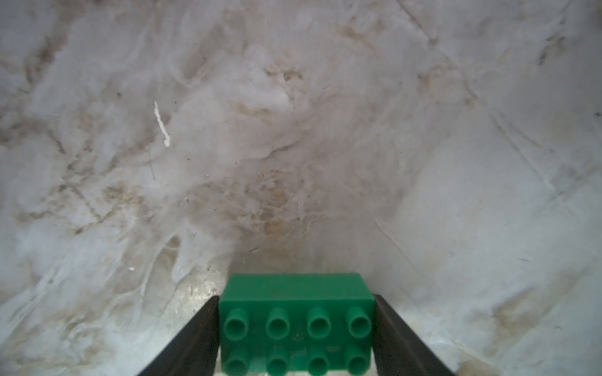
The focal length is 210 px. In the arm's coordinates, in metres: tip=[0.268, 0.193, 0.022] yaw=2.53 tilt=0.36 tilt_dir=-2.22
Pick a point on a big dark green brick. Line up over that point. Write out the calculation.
Big dark green brick: pixel (295, 322)
Spot straight below the gripper: (297, 307)
Gap right in the picture ≈ -0.001 m
Gap up in the picture ≈ 0.002 m
Picture right, in the arm's axes = (cos(yaw), sin(yaw)) = (cos(2.53), sin(2.53)) = (-0.819, 0.574)
Picture up, in the arm's axes = (-sin(yaw), cos(yaw)) = (-0.574, -0.819)
Move = gap right × picture right + gap up × picture up = -0.001 × (-0.819, 0.574) + 0.002 × (-0.574, -0.819) = (0.000, -0.002) m
Goal = tip + move = (0.268, 0.193) + (0.000, -0.002) = (0.268, 0.191) m
Distance to move = √(0.000² + (-0.002)²) = 0.002 m
Already lined up (within 0.02 m)? 0.002 < 0.02, so yes
